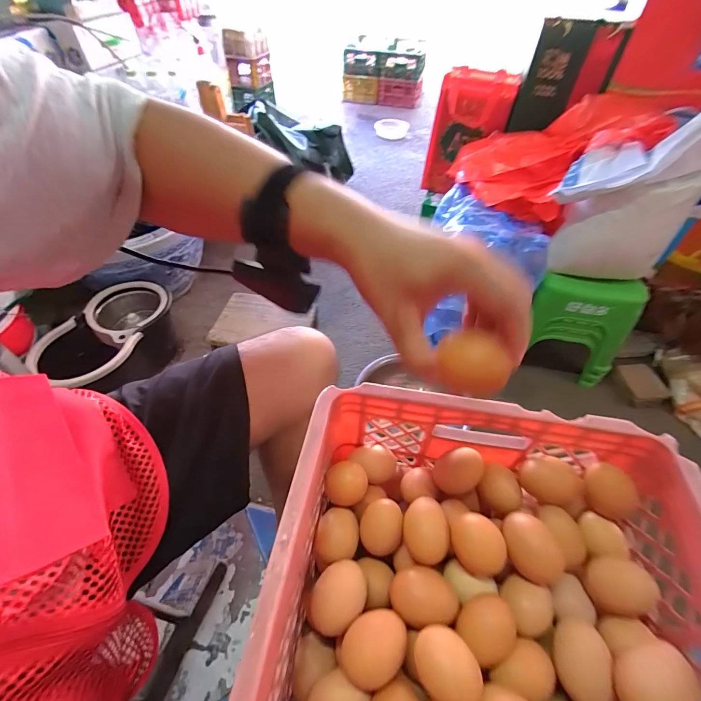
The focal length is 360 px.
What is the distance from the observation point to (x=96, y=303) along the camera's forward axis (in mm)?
1073

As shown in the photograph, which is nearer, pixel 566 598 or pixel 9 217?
pixel 9 217

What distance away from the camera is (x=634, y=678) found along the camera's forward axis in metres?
0.26

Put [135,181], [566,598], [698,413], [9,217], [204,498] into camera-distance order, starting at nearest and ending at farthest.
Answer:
[9,217] → [135,181] → [566,598] → [204,498] → [698,413]

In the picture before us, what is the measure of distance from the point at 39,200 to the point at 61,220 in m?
0.02

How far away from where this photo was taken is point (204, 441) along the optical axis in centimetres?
44.2

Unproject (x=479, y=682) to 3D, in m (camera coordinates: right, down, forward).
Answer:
(0.091, 0.236, 0.255)

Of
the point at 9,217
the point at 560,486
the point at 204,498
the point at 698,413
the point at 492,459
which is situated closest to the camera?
the point at 9,217

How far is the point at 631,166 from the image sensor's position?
75.7cm

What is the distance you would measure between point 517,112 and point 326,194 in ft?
3.52

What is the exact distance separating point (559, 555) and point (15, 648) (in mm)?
418

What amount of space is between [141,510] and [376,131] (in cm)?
244.2

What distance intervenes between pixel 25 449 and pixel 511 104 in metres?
1.30

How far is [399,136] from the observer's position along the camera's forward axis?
2.19 meters

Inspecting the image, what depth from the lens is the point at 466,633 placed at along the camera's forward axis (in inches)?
10.92

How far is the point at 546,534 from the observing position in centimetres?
31.4

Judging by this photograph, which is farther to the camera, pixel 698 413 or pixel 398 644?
pixel 698 413

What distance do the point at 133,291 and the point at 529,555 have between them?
125.9 cm

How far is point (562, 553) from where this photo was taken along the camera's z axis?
309 mm

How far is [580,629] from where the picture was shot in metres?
0.29

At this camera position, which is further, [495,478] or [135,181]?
[495,478]

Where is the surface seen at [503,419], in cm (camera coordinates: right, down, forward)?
(14.1, 6.4, 33.2)

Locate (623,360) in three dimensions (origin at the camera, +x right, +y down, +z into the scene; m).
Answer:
(0.920, 0.033, 1.213)
